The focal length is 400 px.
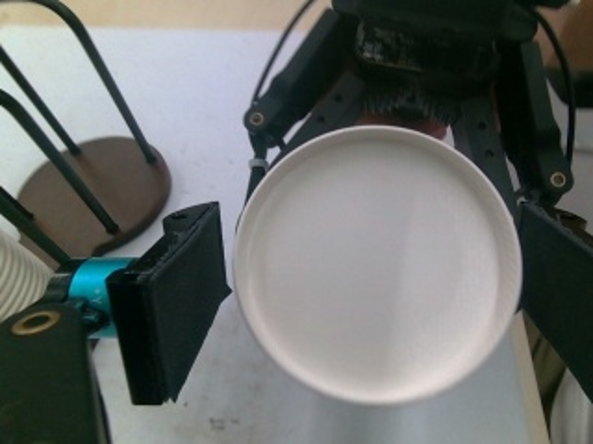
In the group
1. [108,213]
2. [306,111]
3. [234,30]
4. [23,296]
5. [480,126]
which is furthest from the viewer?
[234,30]

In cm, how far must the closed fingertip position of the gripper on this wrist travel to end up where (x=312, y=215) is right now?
3.2

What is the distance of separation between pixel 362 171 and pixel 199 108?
1.032ft

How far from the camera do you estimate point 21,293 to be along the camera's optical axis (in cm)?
22.1

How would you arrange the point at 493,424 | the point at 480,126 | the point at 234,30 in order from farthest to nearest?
the point at 234,30 → the point at 493,424 → the point at 480,126

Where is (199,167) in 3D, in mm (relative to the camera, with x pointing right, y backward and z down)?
(-75, -325, -43)

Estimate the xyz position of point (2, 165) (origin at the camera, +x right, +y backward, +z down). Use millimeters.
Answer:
(-236, -346, -46)

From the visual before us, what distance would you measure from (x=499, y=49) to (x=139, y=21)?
1.487 ft

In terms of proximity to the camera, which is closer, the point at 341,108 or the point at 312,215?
the point at 312,215

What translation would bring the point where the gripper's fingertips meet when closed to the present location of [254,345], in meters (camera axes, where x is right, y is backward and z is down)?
(-0.043, -0.126, 0.065)

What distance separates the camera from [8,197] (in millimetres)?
220

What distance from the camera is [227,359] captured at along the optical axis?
235 mm

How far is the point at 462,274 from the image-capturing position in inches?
3.22

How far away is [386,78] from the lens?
0.139m

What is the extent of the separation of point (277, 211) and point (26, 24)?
537 mm

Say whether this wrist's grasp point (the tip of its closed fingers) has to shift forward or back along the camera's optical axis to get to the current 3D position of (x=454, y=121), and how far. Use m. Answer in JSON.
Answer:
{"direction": "forward", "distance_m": 0.027}

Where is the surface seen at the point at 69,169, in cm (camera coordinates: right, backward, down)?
(-12.5, -23.4, -2.9)

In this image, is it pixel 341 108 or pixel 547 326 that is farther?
pixel 341 108

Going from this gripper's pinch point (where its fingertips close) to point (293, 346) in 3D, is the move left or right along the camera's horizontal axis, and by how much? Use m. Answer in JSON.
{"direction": "left", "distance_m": 0.020}

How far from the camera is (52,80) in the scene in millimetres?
409

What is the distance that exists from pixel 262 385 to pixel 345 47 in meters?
0.178

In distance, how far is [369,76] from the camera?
14.1cm

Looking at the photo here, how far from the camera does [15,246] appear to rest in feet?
0.742

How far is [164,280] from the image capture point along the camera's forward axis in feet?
0.241

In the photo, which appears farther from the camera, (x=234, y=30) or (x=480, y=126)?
(x=234, y=30)

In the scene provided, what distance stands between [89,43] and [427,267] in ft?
0.810

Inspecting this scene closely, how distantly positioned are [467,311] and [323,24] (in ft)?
0.362
